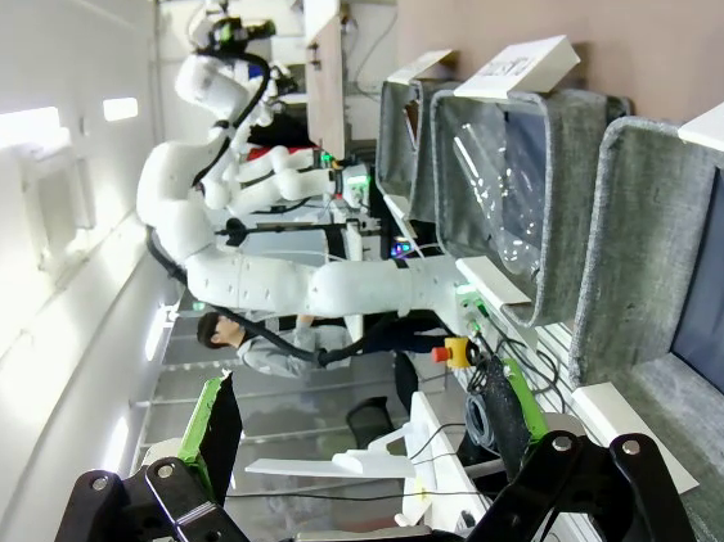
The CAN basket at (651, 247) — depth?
around 12.9 inches
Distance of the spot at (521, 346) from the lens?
around 34.0 inches
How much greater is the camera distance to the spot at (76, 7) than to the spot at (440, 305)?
around 68.6 inches
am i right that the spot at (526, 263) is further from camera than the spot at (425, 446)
no
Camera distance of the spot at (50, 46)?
around 95.4 inches
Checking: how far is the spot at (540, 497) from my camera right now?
around 3.2 inches
